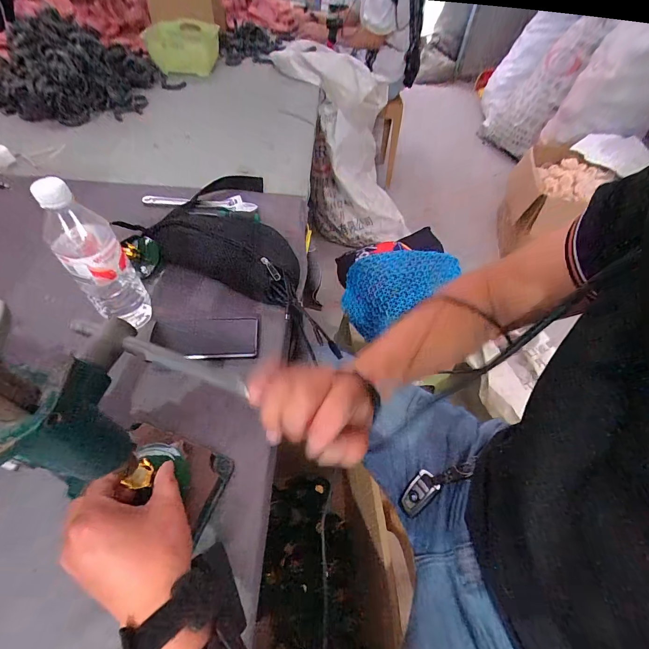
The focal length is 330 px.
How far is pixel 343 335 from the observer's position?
4.210ft

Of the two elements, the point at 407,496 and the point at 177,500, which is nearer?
the point at 177,500

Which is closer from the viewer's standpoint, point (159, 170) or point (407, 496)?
point (407, 496)

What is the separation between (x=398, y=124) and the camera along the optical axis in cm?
205.4

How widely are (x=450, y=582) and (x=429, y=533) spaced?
5.9cm

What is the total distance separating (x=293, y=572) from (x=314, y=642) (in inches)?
5.70

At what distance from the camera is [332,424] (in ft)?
0.816

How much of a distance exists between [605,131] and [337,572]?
2.763 metres

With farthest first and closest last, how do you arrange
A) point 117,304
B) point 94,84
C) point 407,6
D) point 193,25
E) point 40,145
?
point 407,6 → point 193,25 → point 94,84 → point 40,145 → point 117,304

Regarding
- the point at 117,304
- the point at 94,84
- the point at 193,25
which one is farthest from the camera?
the point at 193,25

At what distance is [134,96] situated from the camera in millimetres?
1055

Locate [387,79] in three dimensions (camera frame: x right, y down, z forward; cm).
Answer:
(32.5, -126.7, 171.0)

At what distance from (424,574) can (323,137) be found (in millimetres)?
1400

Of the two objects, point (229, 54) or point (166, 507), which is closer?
point (166, 507)

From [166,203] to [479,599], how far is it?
2.794 ft

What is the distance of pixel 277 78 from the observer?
124.4 centimetres

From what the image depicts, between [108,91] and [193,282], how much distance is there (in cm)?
89.9

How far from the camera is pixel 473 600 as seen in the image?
39.5 cm

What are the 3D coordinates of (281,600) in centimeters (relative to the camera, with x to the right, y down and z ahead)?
(-10.7, 68.8, 82.5)

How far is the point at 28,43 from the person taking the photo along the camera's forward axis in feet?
3.405

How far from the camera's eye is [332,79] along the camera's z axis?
1313 mm

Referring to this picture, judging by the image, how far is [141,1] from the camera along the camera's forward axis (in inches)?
62.61

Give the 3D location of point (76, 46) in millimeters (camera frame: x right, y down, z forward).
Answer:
(-764, -857, 1022)
